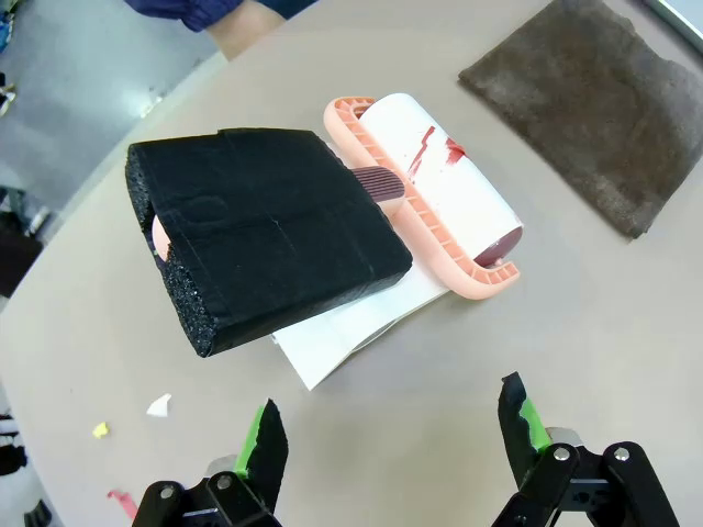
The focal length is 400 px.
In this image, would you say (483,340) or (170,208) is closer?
(170,208)

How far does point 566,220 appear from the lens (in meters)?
0.229

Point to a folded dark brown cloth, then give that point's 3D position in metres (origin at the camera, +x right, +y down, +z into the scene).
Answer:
[593, 111], at (0.168, -0.109, 0.226)

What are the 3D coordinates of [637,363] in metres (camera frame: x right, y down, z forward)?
(0.183, 0.060, 0.204)

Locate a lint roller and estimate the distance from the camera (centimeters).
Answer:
(439, 198), 18.8 centimeters

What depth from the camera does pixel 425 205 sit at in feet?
0.617

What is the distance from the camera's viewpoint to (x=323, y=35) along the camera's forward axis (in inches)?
11.30

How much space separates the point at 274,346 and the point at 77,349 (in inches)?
7.44

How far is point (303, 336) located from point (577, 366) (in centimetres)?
16.6

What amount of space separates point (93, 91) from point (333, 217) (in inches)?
59.03

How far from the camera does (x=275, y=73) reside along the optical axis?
288mm

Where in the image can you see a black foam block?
(263,230)

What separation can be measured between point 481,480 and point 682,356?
160mm

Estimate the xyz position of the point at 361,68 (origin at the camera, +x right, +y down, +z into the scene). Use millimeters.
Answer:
(8, -151, 274)

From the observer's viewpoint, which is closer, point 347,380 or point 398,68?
point 347,380

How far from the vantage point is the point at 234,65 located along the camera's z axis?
0.977 ft

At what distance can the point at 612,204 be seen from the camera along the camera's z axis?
21.1 centimetres

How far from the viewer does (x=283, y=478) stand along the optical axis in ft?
0.768

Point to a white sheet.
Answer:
[353, 328]

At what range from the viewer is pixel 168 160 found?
118mm

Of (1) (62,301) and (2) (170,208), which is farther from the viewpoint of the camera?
(1) (62,301)
